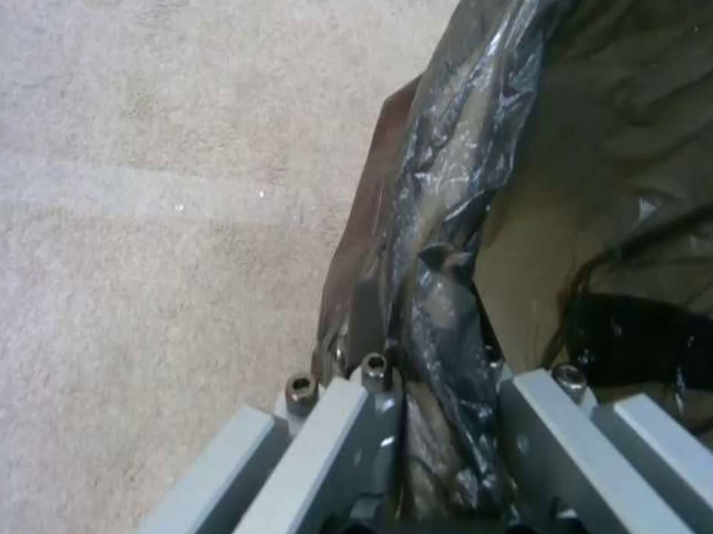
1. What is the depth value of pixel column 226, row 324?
Pixel column 226, row 324 has a depth from the camera of 384 mm.
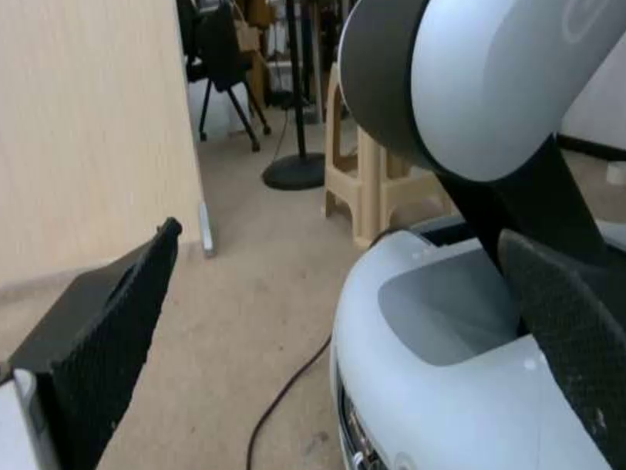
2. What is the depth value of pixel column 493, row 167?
Pixel column 493, row 167 has a depth from the camera of 295 mm.
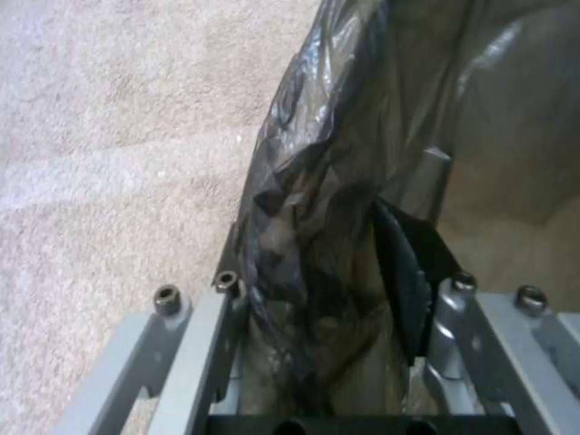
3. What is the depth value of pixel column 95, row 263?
Pixel column 95, row 263 has a depth from the camera of 287 mm.
